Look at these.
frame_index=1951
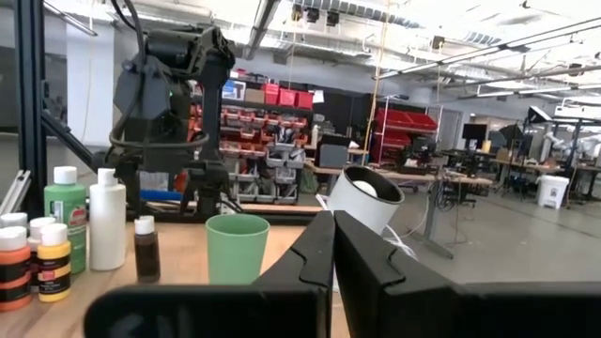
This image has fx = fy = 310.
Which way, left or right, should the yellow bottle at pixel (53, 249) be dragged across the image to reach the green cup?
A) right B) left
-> A) right
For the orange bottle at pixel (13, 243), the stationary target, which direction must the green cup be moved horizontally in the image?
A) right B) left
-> B) left
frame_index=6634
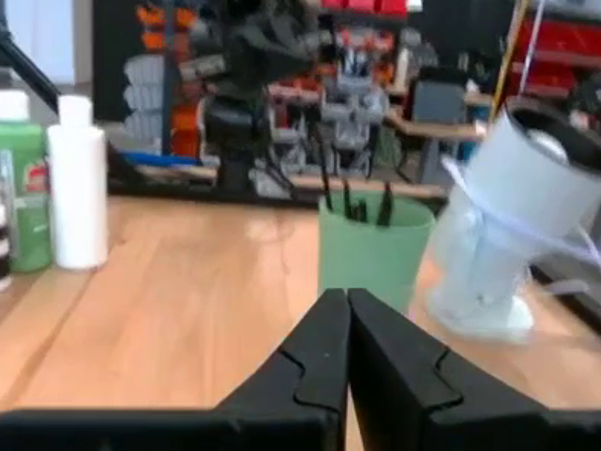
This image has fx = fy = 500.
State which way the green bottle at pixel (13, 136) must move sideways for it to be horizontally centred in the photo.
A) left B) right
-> B) right
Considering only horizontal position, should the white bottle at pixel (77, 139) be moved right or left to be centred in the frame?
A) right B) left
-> A) right
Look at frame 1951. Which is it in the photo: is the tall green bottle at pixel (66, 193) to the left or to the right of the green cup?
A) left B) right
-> A) left
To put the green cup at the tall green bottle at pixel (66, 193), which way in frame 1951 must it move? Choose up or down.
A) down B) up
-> B) up
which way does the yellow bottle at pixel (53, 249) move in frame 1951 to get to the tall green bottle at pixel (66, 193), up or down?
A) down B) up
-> B) up
